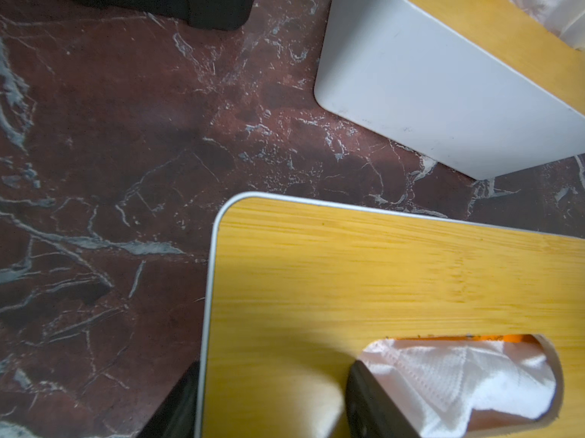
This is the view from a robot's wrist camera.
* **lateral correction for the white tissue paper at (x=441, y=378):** right
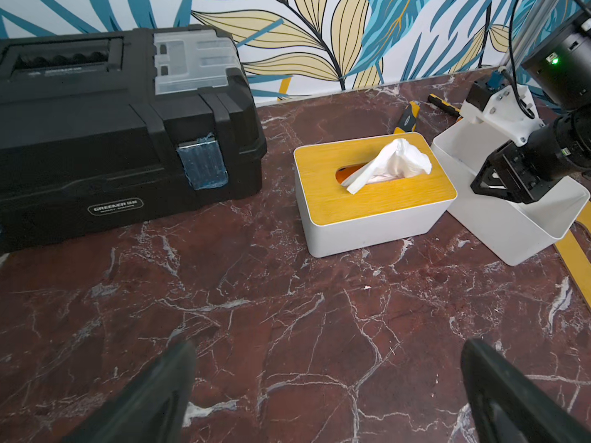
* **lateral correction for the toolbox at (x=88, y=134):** left
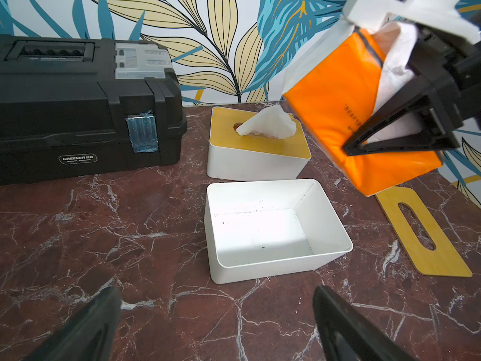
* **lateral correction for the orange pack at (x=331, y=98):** right
